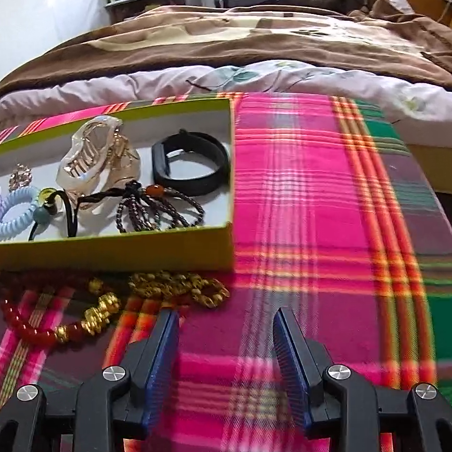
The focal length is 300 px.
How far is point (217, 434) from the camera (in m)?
0.103
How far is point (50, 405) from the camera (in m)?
0.065
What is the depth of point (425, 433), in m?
0.050
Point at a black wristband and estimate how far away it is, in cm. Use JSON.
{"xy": [200, 143], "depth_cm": 21.8}
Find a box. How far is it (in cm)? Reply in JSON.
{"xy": [205, 247], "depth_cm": 14.1}
